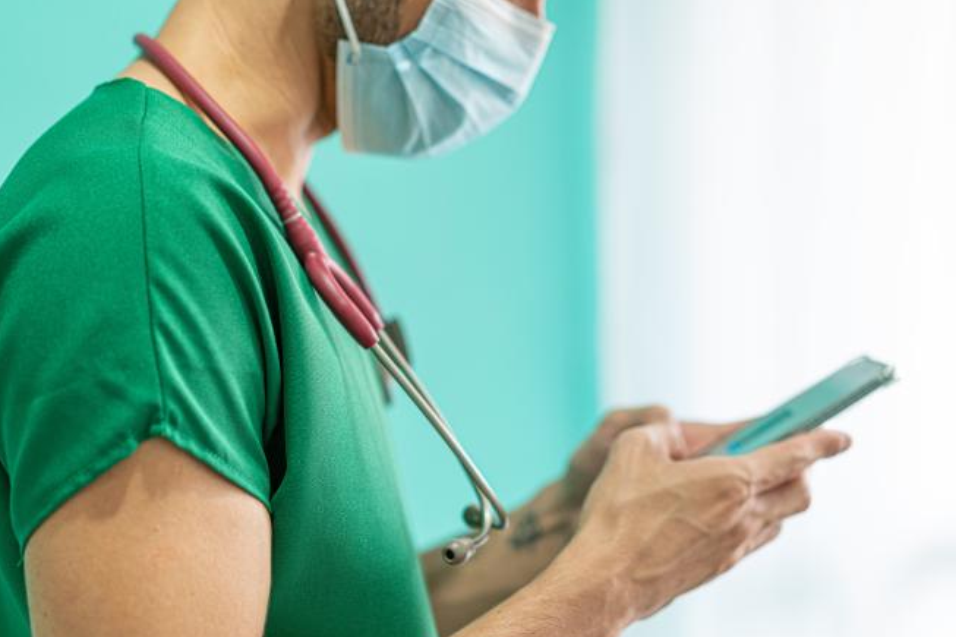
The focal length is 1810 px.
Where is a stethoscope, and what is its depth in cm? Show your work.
Position in the image: (340, 293)
Edge pixels: (142, 34), (498, 526)
Size in the image = √((498 − 142)² + (526 − 34)²) = 607 px
Real size ≈ 33.4 cm
Depth = focal length × real size ÷ size in the image = 1810 × 33.4 ÷ 607 = 99.6 cm
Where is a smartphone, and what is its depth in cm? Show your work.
Position in the image: (813, 406)
Edge pixels: (718, 453), (889, 365)
Size in the image = √((889 − 718)² + (453 − 365)²) = 192 px
Real size ≈ 11.5 cm
Depth = focal length × real size ÷ size in the image = 1810 × 11.5 ÷ 192 = 108.4 cm
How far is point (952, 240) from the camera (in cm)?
136.3
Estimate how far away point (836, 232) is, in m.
1.490
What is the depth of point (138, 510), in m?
0.835
